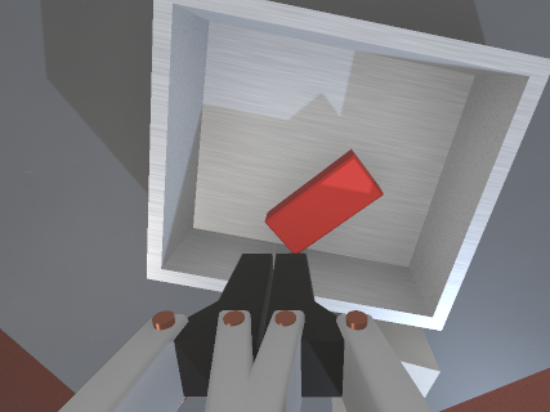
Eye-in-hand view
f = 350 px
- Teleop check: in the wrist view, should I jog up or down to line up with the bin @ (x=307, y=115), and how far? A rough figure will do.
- 0.04 m up.
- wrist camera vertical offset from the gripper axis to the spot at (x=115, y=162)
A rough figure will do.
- 0.01 m up.
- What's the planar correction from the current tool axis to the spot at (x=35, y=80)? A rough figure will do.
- 0.14 m to the left and 0.06 m up.
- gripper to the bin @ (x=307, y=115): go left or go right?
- Right.
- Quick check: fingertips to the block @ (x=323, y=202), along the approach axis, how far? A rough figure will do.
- 0.09 m.
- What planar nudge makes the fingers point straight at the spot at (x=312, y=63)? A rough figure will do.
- 0.01 m to the right and 0.06 m up.
